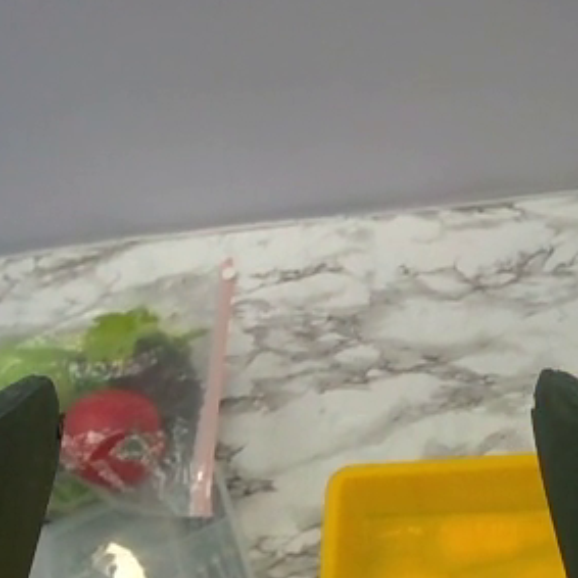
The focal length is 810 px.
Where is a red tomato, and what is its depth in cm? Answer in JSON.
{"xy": [113, 442], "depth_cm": 62.3}
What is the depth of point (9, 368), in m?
0.657
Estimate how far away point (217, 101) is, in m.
0.808
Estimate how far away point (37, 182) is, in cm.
91.9
